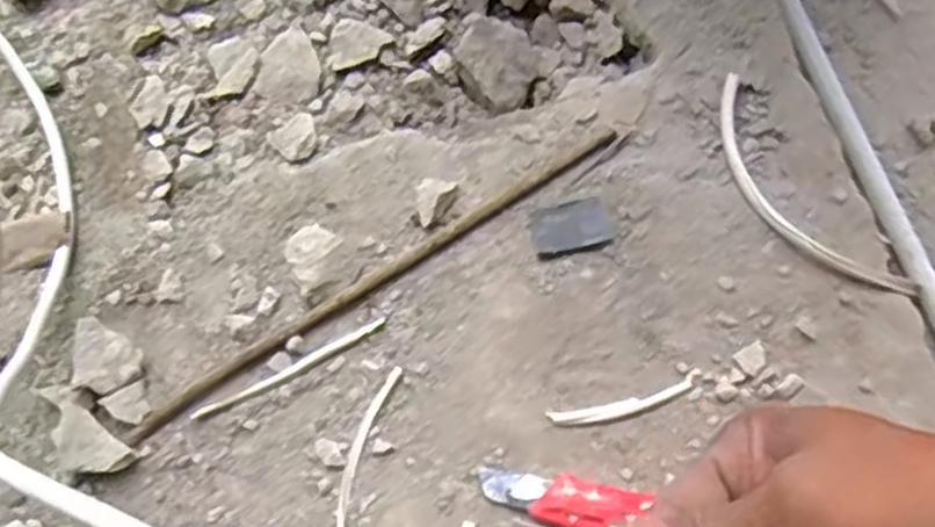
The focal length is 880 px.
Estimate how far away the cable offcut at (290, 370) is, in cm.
54.0
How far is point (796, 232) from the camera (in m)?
0.566
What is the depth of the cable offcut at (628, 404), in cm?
54.4
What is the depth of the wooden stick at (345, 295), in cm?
54.9
